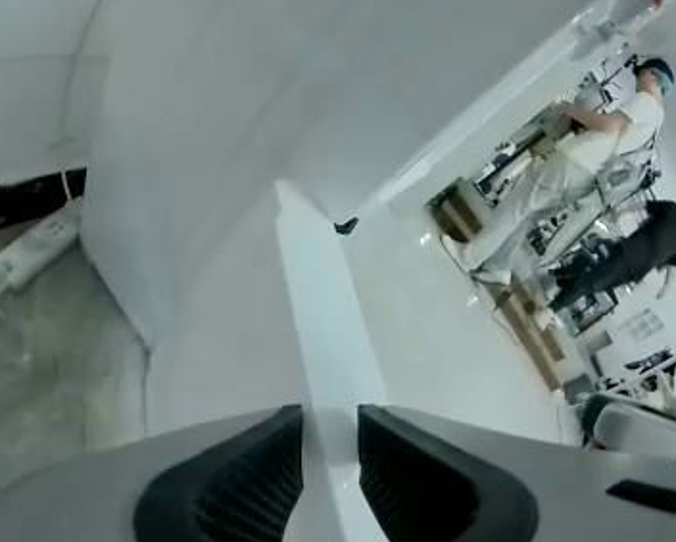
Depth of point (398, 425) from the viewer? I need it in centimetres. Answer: Somewhere near 9.2 centimetres.
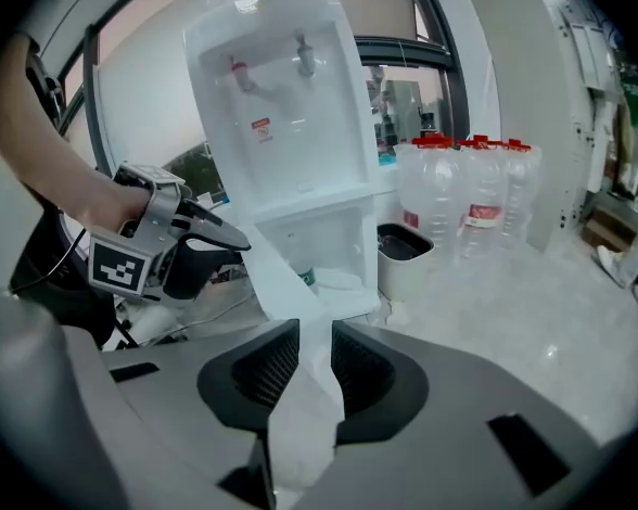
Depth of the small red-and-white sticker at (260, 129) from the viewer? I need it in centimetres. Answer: Somewhere near 24.1 centimetres.
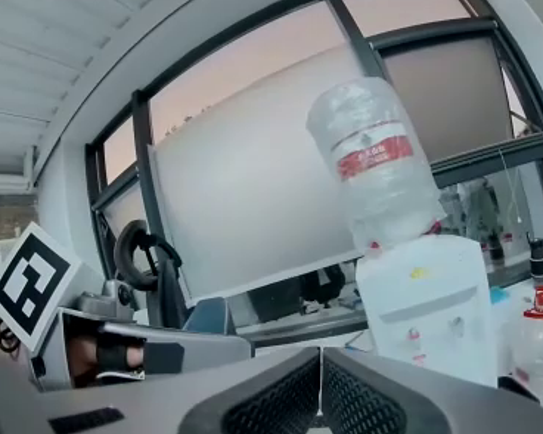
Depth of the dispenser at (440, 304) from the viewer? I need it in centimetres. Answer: Somewhere near 38.7 centimetres.
